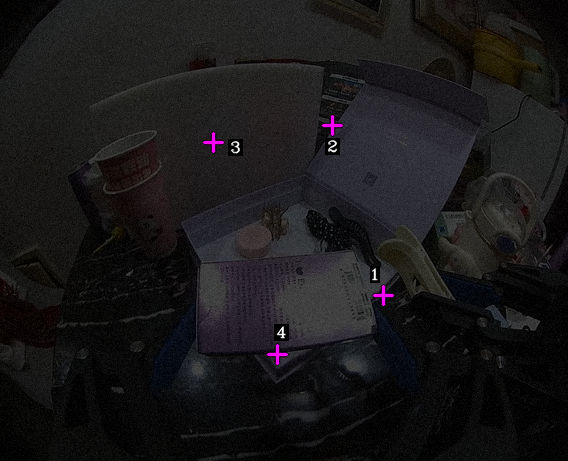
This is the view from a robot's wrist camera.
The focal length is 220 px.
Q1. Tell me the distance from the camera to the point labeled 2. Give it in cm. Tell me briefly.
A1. It's about 36.6 cm away.

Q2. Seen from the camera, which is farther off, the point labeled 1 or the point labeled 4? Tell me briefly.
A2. The point labeled 1 is the farther one.

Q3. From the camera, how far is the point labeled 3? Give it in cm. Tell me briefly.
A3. I'd estimate 27.2 cm.

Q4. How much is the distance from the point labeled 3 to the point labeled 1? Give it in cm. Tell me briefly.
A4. 31.3 cm

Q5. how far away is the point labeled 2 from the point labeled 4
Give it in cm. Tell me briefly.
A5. Roughly 38.6 cm.

